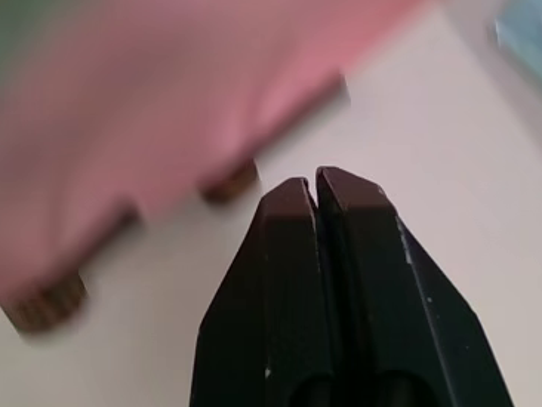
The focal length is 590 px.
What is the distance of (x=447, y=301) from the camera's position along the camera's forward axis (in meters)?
0.069

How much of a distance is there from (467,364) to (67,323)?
189 mm

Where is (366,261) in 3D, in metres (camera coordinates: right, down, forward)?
(0.011, 0.007, 0.070)

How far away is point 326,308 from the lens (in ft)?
0.217

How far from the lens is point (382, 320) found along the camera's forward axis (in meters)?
0.063

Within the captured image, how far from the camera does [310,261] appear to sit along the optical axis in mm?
71

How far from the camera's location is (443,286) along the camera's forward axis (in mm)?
70

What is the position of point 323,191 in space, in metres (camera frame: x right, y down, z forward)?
(0.008, -0.002, 0.089)

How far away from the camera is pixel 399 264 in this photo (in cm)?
7.0

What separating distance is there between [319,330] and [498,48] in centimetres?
49.3

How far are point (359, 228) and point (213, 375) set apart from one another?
0.084 ft

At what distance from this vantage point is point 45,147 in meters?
0.121

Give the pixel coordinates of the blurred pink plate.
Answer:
[211, 54]

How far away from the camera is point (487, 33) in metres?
0.494
